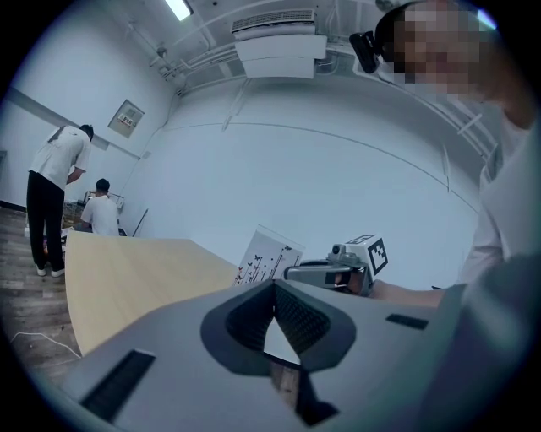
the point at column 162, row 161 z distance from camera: 1509 mm.
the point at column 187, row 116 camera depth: 1567 mm.
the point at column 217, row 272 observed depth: 769 mm.
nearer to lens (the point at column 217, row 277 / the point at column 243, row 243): The point at column 217, row 277.
